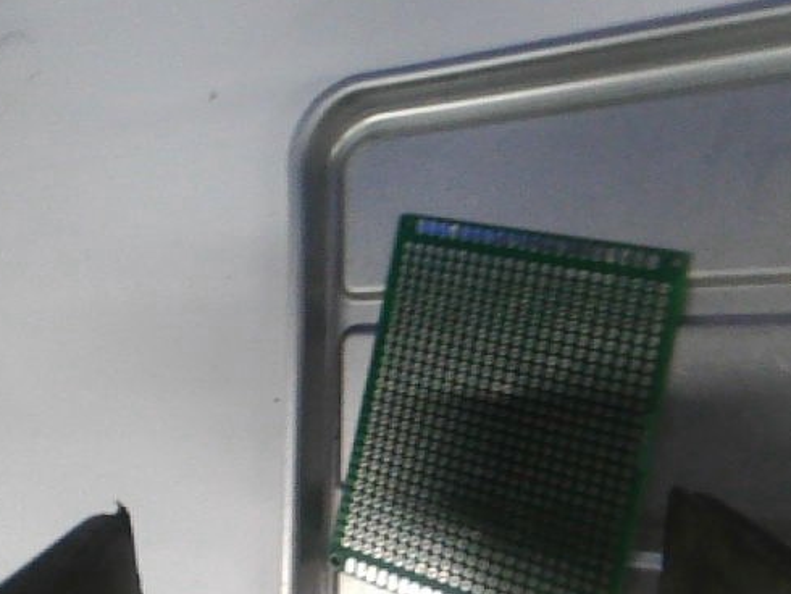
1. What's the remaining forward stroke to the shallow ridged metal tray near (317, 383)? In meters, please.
0.067m.
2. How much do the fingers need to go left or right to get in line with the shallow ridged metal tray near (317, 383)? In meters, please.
Left by 0.019m.
